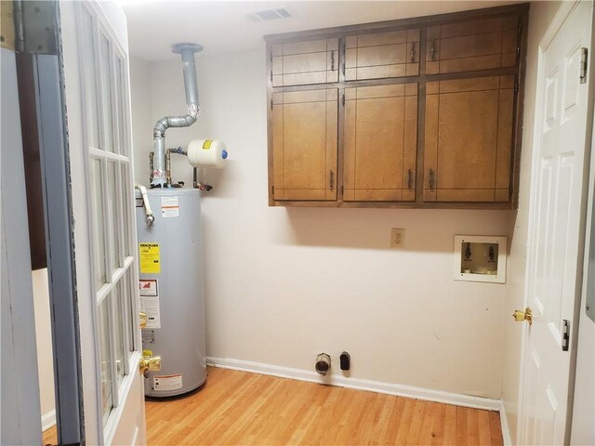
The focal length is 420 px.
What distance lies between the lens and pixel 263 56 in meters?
2.87

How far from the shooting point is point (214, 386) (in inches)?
115

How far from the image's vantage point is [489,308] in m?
2.56

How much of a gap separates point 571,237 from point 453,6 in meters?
1.56

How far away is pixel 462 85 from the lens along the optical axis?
2230 mm

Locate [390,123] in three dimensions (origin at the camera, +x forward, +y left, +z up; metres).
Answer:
(2.37, -0.53, 0.57)

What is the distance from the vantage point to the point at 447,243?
2604 mm

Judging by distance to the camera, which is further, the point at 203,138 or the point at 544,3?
the point at 203,138

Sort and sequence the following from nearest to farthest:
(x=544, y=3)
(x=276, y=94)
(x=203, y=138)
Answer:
1. (x=544, y=3)
2. (x=276, y=94)
3. (x=203, y=138)

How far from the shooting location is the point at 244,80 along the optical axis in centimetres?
294

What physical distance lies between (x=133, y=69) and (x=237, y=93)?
75 centimetres

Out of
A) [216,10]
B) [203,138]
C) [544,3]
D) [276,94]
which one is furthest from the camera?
[203,138]

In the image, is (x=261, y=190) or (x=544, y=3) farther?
(x=261, y=190)

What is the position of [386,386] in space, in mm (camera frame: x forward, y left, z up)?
(2801, -597, -1103)

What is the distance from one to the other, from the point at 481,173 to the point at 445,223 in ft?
1.46

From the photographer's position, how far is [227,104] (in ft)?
9.82

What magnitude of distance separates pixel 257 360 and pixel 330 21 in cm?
235

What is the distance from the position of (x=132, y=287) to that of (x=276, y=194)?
1.41 m

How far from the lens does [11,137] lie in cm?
57

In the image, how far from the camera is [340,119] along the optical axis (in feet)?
8.08

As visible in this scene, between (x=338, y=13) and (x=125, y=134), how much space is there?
4.81 ft

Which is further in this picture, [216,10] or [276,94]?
[276,94]

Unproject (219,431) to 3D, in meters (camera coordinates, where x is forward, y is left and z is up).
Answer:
(2.39, 0.44, -1.20)
